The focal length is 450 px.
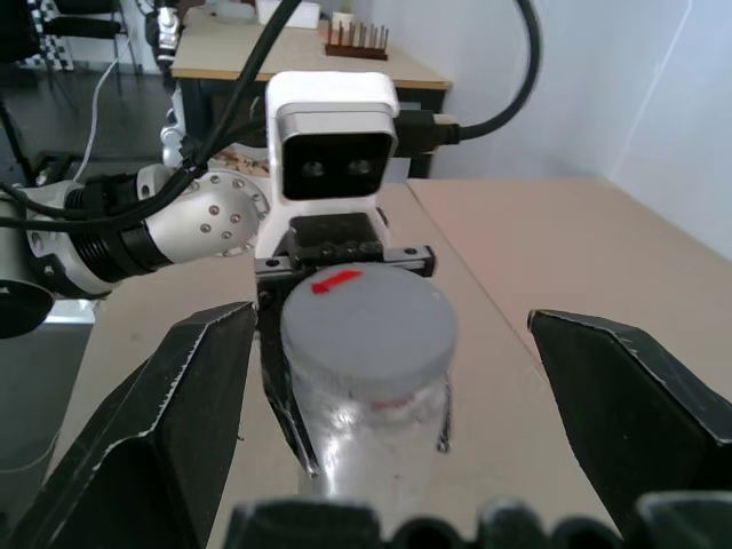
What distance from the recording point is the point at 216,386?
0.08m

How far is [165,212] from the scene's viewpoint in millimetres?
248

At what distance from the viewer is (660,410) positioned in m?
0.07

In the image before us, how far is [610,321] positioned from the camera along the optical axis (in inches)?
3.23

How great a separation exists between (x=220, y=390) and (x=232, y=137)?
13.5 centimetres

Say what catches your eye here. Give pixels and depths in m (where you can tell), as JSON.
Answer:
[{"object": "wooden rack", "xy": [353, 40]}, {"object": "lid", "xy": [368, 320], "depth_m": 0.121}]

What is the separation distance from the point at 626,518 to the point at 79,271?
0.28m

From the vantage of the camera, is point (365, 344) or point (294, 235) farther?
point (294, 235)

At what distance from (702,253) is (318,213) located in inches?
27.14

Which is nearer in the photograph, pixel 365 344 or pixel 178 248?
pixel 365 344

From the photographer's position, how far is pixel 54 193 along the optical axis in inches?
10.01

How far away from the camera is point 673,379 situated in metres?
0.07

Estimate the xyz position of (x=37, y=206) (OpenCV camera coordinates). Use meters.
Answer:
(-0.173, -0.036, 0.240)

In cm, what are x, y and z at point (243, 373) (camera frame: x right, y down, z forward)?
(-2.4, 2.1, 9.3)

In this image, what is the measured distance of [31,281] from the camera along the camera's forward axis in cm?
25.0

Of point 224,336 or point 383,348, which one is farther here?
point 383,348

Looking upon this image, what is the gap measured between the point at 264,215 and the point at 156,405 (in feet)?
0.69

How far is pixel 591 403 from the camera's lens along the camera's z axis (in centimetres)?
8.0
